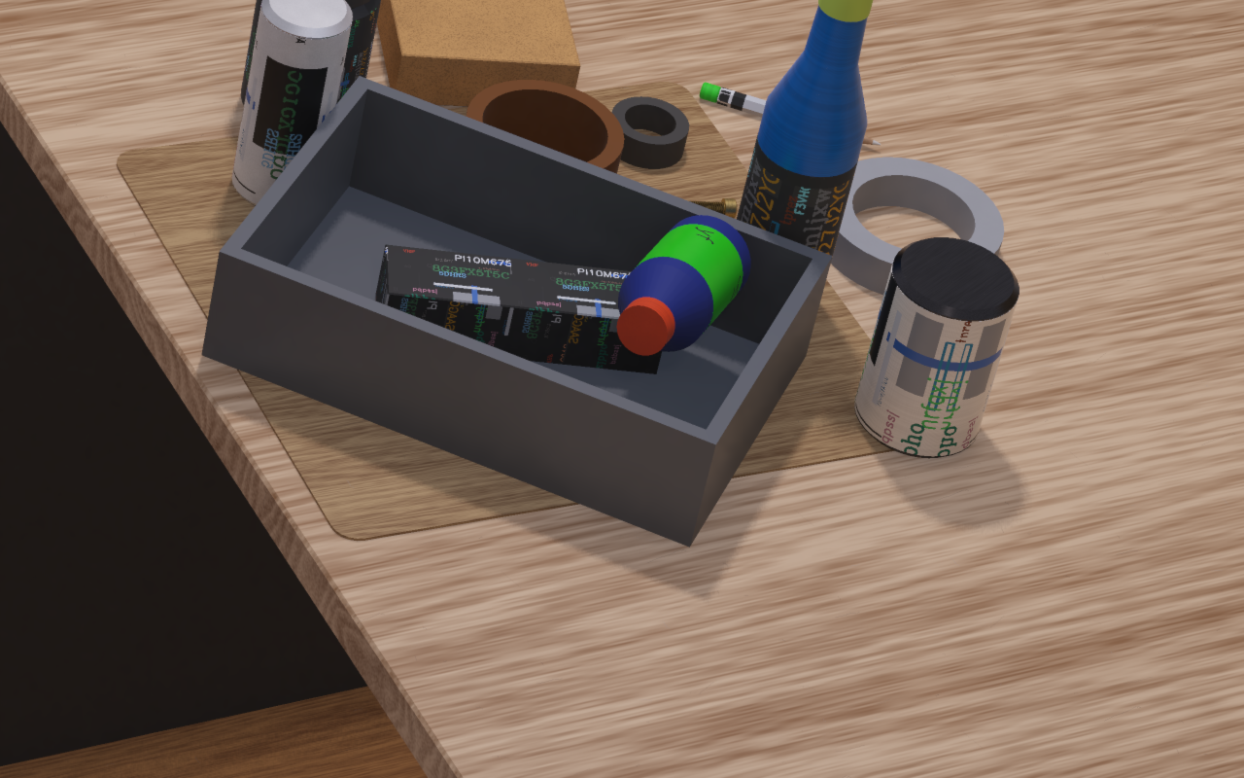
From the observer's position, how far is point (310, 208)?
295.5 cm

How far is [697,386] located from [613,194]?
0.12m

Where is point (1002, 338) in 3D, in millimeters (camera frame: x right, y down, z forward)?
(216, -28, 2890)

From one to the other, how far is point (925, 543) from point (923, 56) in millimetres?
481

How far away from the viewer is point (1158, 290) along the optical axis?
310.1cm

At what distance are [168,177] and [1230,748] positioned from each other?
715 millimetres

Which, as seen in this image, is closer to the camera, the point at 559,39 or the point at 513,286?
the point at 513,286

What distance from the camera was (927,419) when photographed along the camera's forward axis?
2905mm

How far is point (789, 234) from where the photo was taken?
2.95m

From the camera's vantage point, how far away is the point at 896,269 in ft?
9.45

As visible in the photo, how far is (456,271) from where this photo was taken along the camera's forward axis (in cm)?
291.4

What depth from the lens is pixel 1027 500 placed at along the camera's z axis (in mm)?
2919

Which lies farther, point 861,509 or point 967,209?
point 967,209

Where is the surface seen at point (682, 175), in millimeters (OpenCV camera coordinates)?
(37, -130, 3099)

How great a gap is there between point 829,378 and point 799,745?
318mm

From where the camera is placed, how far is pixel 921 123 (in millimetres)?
3191
